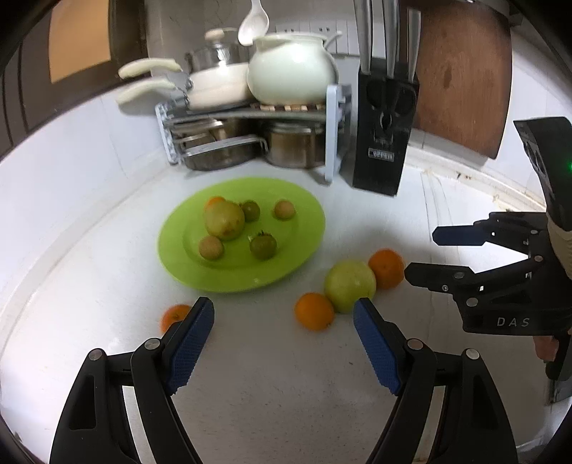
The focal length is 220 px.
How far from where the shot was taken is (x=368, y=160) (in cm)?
31.8

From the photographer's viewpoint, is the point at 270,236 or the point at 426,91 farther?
the point at 426,91

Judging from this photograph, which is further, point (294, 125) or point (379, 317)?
point (294, 125)

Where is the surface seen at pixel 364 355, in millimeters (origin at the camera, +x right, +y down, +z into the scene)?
(71, 100, 166)

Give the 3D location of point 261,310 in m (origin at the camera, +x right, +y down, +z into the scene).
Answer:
(-0.021, 0.066, 0.207)

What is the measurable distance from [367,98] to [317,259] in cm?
23.5

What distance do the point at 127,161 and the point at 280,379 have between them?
20.21 inches

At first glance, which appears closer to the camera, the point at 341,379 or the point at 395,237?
the point at 341,379

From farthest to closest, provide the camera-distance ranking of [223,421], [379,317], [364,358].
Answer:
[364,358] > [223,421] > [379,317]

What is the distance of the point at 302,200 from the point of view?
12.11 inches

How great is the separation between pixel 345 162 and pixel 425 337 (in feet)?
1.230

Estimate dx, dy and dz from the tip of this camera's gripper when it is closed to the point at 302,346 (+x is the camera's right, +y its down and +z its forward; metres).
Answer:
(0.017, 0.057, 0.047)

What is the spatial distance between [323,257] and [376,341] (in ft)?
0.562

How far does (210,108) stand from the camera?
35.8 centimetres

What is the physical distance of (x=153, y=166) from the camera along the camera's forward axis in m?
0.441

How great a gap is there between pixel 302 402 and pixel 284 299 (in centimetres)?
10.3

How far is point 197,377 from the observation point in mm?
156

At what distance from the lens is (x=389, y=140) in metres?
0.285

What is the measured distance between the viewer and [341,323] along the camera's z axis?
19.1 cm

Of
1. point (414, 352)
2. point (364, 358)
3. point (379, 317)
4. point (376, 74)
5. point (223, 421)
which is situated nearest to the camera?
point (414, 352)

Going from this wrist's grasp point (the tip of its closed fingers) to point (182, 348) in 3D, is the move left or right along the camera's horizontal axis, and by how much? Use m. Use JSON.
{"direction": "left", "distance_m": 0.040}

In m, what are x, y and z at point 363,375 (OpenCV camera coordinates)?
(0.067, 0.113, 0.153)

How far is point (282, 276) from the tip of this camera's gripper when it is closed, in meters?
0.082

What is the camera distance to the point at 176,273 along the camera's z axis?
0.715ft

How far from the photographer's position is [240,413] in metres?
0.135

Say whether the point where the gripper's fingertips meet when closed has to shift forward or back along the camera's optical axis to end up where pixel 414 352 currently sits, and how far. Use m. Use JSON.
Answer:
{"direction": "back", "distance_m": 0.065}

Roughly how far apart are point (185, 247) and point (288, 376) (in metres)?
0.194
